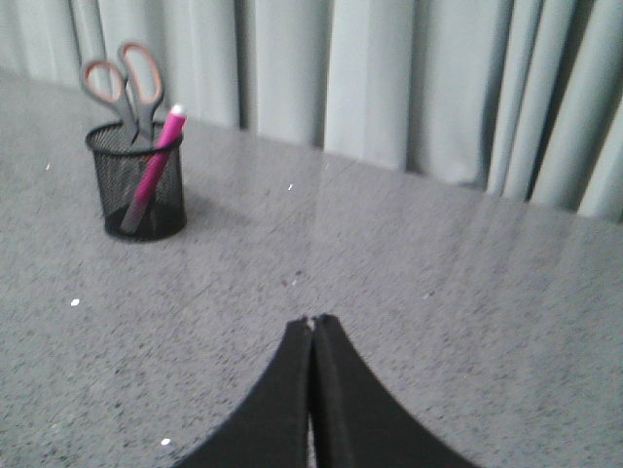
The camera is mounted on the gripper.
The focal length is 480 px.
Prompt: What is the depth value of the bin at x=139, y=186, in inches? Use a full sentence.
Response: From the lens, the bin at x=139, y=186 is about 18.2 inches away.

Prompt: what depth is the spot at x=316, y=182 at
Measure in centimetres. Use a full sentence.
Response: The camera sees the spot at x=316, y=182 at a depth of 63.1 centimetres.

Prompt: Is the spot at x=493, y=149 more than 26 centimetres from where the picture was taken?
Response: Yes.

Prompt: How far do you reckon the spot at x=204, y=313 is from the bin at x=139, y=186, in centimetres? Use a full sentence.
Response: In the real scene, the spot at x=204, y=313 and the bin at x=139, y=186 are separated by 15.1 centimetres, point to point.

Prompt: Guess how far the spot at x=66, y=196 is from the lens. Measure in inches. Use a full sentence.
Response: The depth of the spot at x=66, y=196 is 21.7 inches.

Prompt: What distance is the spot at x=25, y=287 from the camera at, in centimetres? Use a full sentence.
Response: From the viewpoint of this photo, the spot at x=25, y=287 is 41.0 centimetres away.

